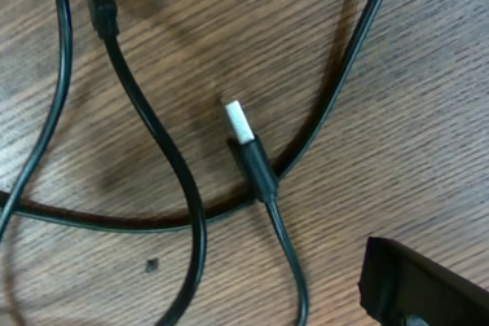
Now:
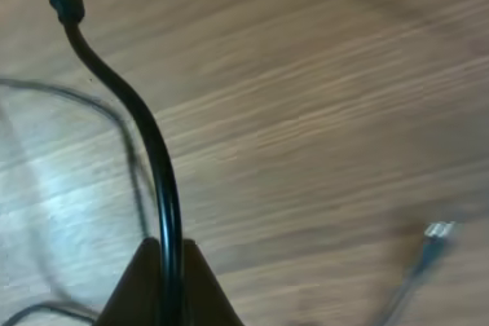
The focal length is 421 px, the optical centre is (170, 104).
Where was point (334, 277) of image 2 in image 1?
[252, 6]
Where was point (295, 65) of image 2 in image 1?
out of view
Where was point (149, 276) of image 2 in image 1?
on the gripper
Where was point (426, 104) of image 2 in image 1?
out of view
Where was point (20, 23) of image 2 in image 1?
out of view
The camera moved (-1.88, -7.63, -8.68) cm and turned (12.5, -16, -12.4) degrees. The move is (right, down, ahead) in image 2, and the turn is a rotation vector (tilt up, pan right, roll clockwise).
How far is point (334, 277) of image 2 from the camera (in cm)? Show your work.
Match in image 1: (252, 6)
Lens distortion: small
With the camera's turn undone = (252, 6) rotated by (-12.5, 16, 12.4) degrees = (392, 129)
Shift in y = 129 - 277 = -148 px
Pixels from centre = 129 - 104 = 25 px
Depth = (focal length * move down - pixels from centre * move ahead) / shift = (421 * (-7.63) - 25 * (-8.68)) / (-148) = (-3212.23 - (-217)) / (-148) = -2995.23 / (-148) = 20.2 cm
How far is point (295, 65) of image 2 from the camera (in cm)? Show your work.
Match in image 1: out of view, so can't triangulate
Depth by eye ~ 21.3 cm
